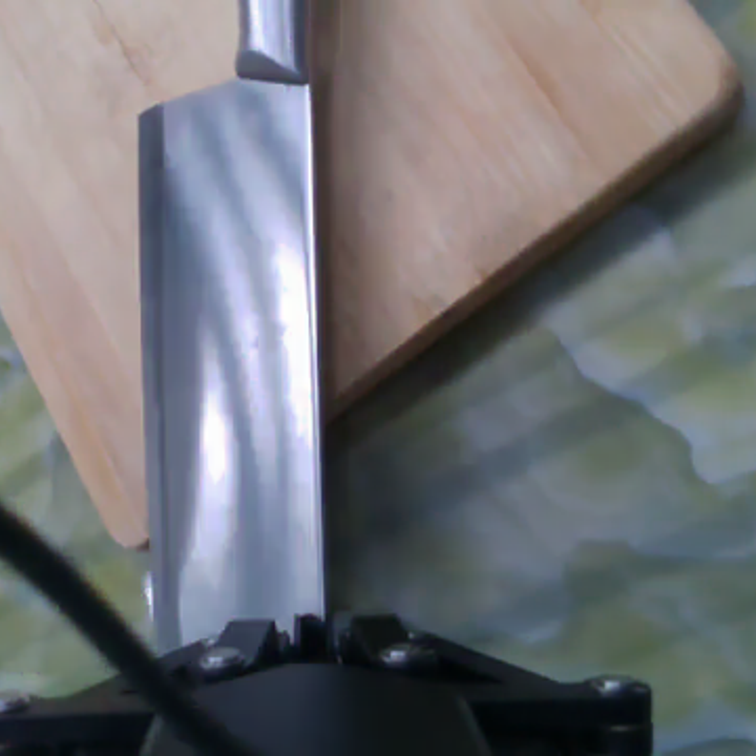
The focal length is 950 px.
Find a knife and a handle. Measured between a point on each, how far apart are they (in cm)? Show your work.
Knife: at (225, 137), depth ≈ 25.3 cm
Handle: at (271, 51), depth ≈ 25.4 cm
Offset in the image plane ≈ 2.6 cm
Depth offset = 25.4 - 25.3 = 0.1 cm
Distance = √(offset in the image plane² + depth offset²) = √(2.6² + 0.1²) = 2.6 cm
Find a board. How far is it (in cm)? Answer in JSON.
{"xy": [515, 106], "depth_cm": 25.3}
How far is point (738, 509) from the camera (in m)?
0.241
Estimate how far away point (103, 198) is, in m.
0.326
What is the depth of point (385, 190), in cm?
27.2
